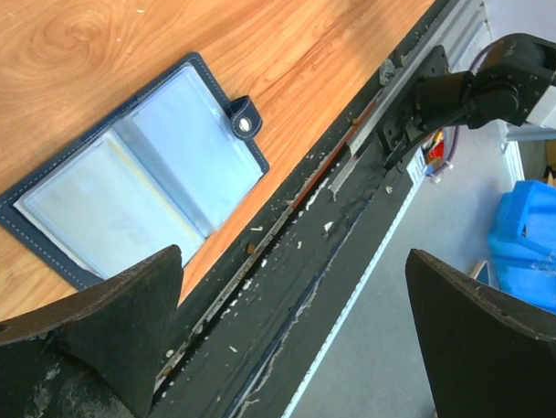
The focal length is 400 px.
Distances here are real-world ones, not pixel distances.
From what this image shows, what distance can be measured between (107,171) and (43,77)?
0.189ft

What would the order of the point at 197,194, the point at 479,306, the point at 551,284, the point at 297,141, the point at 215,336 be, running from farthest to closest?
the point at 551,284 → the point at 297,141 → the point at 215,336 → the point at 197,194 → the point at 479,306

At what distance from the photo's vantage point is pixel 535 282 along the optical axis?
68.4cm

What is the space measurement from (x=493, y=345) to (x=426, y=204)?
0.469 meters

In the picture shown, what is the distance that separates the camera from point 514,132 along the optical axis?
0.752 m

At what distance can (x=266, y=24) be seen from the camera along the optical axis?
31.7 cm

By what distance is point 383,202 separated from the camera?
44.7 cm

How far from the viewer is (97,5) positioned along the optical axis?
0.754 feet

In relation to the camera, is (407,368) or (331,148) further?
(407,368)

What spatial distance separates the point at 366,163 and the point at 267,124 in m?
0.147

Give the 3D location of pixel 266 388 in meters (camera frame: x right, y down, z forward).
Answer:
(-0.010, 0.150, 0.332)

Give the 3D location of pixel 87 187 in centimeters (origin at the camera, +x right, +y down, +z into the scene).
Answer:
(-10.6, -1.2, 22.4)

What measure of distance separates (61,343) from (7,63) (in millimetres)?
188

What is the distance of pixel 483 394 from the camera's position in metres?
0.086

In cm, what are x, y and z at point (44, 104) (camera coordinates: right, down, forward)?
(-12.4, -5.5, 21.5)

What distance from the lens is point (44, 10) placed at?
21.2 cm

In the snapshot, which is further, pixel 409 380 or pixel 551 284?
pixel 551 284

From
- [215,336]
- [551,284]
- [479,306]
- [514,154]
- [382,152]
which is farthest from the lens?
[514,154]

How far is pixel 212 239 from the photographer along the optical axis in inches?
11.50

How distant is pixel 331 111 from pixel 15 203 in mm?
273

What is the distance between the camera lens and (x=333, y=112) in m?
0.383

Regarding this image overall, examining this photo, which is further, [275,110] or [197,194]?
[275,110]

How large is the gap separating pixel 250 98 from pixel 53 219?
0.166 m
